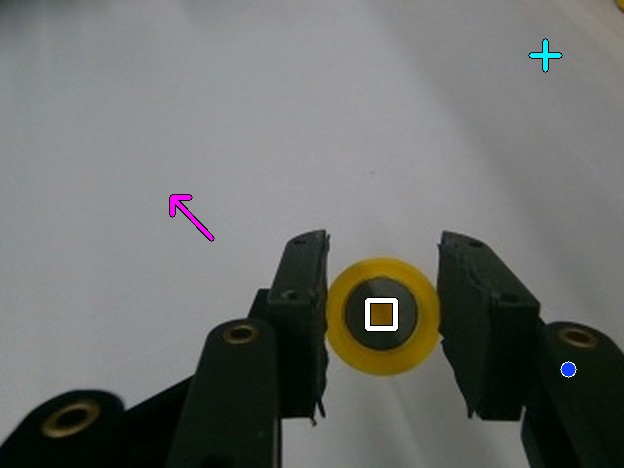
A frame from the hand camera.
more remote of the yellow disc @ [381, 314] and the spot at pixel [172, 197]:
The spot at pixel [172, 197]
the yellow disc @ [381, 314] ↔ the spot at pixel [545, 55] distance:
18 centimetres
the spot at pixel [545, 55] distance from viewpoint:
20 centimetres
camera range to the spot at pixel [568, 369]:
6 centimetres
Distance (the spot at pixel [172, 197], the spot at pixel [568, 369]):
17 centimetres
